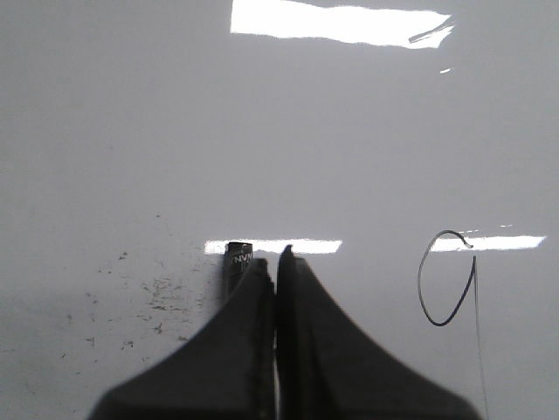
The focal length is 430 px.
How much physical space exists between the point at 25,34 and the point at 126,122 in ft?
0.371

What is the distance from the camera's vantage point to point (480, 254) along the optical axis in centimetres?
42.5

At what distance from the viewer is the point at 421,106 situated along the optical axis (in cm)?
44.1

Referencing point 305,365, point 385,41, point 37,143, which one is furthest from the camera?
point 385,41

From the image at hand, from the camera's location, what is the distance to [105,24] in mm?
386

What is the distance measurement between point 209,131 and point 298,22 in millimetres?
145

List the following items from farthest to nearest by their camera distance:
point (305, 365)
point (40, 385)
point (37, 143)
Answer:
1. point (37, 143)
2. point (40, 385)
3. point (305, 365)

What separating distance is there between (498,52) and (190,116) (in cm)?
34.3

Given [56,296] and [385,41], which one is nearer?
[56,296]

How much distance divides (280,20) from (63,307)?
0.318 meters

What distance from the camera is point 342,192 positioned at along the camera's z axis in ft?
1.332

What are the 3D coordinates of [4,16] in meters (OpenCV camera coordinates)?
(-0.234, -0.148, 0.365)

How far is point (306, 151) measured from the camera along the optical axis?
40.5 cm

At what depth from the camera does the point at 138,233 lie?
0.353 m

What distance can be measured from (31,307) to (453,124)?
16.36 inches

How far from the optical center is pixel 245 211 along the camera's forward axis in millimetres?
380

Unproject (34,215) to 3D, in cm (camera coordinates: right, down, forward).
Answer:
(-19.1, 1.9, 33.6)

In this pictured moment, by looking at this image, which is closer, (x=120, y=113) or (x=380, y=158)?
(x=120, y=113)

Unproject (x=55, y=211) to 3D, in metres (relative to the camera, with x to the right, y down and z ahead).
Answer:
(-0.177, 0.016, 0.340)

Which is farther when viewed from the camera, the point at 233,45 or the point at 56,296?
the point at 233,45

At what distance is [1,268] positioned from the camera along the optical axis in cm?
32.4

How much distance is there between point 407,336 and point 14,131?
0.378 m

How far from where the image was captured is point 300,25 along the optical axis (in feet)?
1.395
